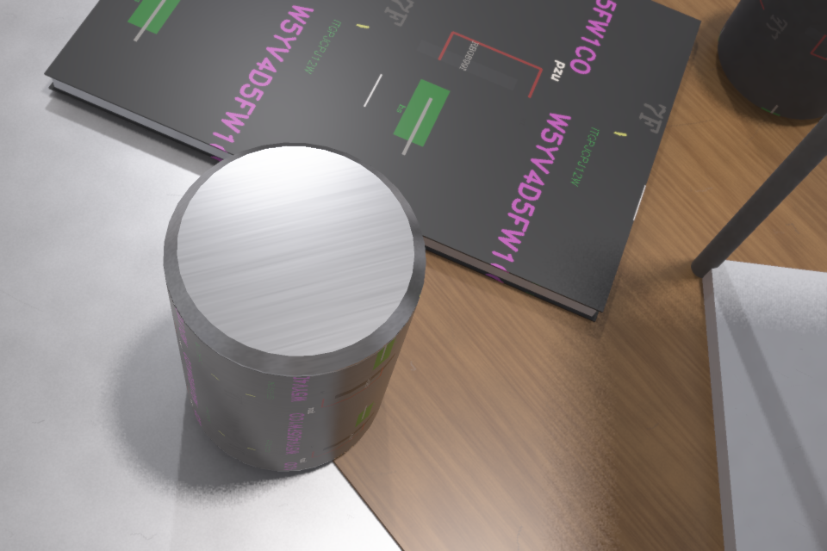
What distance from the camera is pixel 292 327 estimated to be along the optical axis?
0.259m

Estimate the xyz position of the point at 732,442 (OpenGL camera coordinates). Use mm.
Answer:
(123, -65, -373)

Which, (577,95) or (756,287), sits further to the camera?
(577,95)

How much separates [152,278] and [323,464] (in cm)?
10.0

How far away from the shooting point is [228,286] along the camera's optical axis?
0.859ft

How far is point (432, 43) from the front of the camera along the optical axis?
0.435m

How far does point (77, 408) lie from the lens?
35.4cm

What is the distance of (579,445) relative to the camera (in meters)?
0.374

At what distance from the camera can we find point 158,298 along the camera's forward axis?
1.238ft

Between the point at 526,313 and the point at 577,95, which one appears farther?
the point at 577,95

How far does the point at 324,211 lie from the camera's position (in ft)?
0.906

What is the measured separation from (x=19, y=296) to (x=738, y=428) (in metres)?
0.282

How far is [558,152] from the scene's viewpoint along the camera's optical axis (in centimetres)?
41.9

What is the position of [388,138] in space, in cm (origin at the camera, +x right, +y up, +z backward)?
(-1.1, 5.8, -41.0)

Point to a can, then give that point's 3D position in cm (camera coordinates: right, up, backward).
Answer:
(291, 300), at (-3.3, -0.7, -26.3)

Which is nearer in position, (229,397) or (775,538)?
(229,397)

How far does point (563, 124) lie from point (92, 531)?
253 mm

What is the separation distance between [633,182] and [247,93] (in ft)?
0.557
